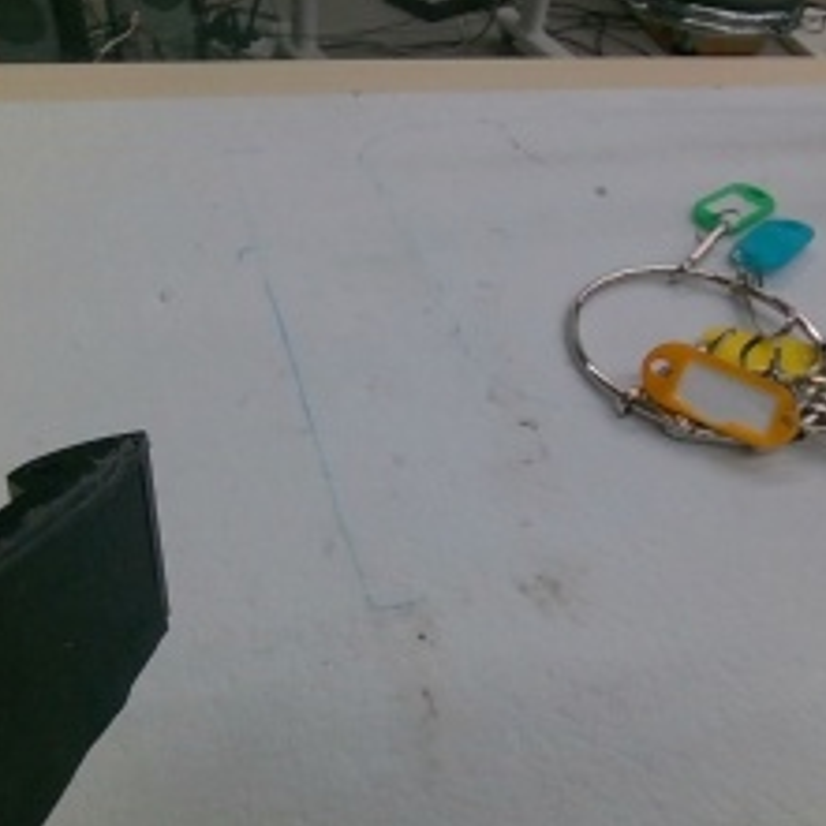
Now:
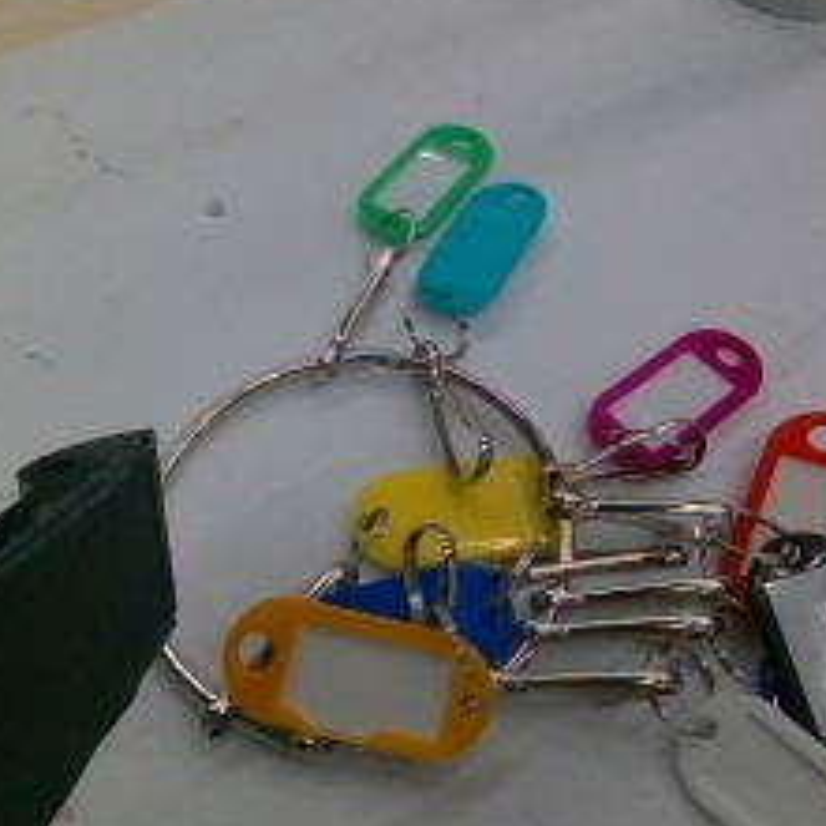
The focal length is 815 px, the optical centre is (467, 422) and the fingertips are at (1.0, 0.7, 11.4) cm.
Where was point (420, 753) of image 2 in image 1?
[753, 440]
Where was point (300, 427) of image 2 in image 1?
[661, 300]
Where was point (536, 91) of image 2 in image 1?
[800, 184]
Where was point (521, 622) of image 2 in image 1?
[807, 405]
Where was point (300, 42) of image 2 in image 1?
[649, 127]
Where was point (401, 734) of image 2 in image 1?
[743, 426]
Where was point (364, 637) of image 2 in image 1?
[728, 374]
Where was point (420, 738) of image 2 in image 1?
[754, 431]
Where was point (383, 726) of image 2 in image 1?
[733, 420]
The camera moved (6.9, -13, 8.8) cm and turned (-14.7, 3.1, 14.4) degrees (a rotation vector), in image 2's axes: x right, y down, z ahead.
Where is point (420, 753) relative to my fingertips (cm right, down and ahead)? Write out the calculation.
Match in image 1: (753, 440)
Lens distortion: small
Corrected for the turn = (753, 440) rotated by (14.7, -3.1, -14.4) degrees = (683, 162)
Disparity in y = 162 - 753 = -591 px
Pixels from centre = 162 - 422 = -260 px
Depth = (focal length * move down - pixels from centre * move ahead) / disparity = (815 * (-13) - (-260) * 8.8) / (-591) = (-10595 - (-2288)) / (-591) = -8307 / (-591) = 14.1 cm
Right of the camera = (x - centre x) * depth / focal length = (420 - 467) * 14.1 / 815 = -0.8 cm
Down from the camera = (y - centre y) * depth / focal length = (753 - 422) * 14.1 / 815 = 5.7 cm
Offset = (right, down, depth) - fingertips = (-0.8, 5.7, 14.1) - (1.0, 0.7, 11.4) = (-1.8, 5.0, 2.7) cm
Between the fingers? no
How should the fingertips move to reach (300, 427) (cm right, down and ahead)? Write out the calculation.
Match in image 1: (661, 300)
Lens distortion: small
Corrected for the turn = (661, 300) rotated by (14.7, -3.1, -14.4) degrees = (563, 33)
Disparity in y = 33 - 427 = -394 px
Pixels from centre = 33 - 422 = -389 px
Depth = (focal length * move down - pixels from centre * move ahead) / disparity = (815 * (-13) - (-389) * 8.8) / (-394) = (-10595 - (-3423.2)) / (-394) = -7171.8 / (-394) = 18.2 cm
Right of the camera = (x - centre x) * depth / focal length = (300 - 467) * 18.2 / 815 = -3.7 cm
Down from the camera = (y - centre y) * depth / focal length = (427 - 422) * 18.2 / 815 = 0.1 cm
Offset = (right, down, depth) - fingertips = (-3.7, 0.1, 18.2) - (1.0, 0.7, 11.4) = (-4.7, -0.6, 6.8) cm
Between the fingers? no
